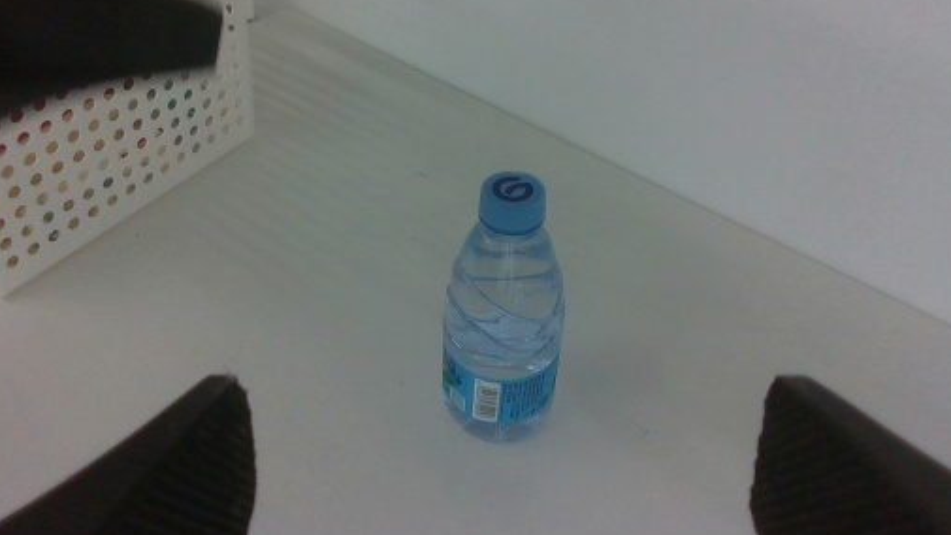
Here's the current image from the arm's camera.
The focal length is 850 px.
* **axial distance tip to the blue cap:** 27.9cm
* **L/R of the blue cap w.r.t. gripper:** right
